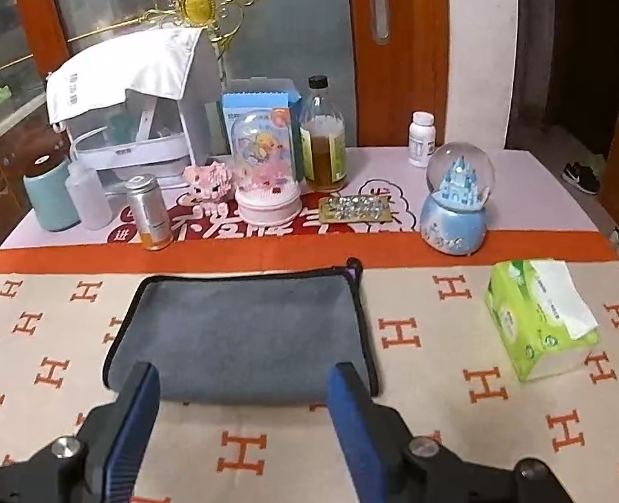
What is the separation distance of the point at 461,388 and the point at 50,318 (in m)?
0.551

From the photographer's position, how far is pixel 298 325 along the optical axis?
0.454 meters

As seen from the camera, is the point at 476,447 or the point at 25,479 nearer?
the point at 25,479

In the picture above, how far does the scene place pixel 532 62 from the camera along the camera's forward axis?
258.9 centimetres

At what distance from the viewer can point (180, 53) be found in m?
0.576

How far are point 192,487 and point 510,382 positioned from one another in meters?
0.354

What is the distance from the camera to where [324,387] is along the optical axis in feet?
1.245

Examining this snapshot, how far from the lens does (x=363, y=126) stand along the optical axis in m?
0.824

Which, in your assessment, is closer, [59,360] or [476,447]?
[476,447]

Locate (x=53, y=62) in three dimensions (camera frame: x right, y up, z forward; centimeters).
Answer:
(-53.8, 42.9, 65.7)

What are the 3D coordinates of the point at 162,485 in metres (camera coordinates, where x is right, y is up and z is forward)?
(-0.134, -0.227, 0.313)

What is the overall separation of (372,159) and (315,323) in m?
0.437

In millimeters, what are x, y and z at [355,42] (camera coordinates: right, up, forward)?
(105, 414, 706)

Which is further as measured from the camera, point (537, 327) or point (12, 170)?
point (12, 170)

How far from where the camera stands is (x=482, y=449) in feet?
1.093

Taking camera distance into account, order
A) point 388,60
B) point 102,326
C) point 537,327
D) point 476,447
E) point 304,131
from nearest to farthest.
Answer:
point 476,447 → point 537,327 → point 102,326 → point 304,131 → point 388,60

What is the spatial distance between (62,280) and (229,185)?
1.044 ft

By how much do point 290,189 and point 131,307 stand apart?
30.4 cm

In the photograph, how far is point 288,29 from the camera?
0.701 metres

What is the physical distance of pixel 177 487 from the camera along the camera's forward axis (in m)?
0.312

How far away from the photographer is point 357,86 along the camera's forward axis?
30.14 inches

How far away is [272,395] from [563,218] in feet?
1.938

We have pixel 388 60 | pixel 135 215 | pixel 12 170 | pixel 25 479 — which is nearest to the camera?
pixel 25 479
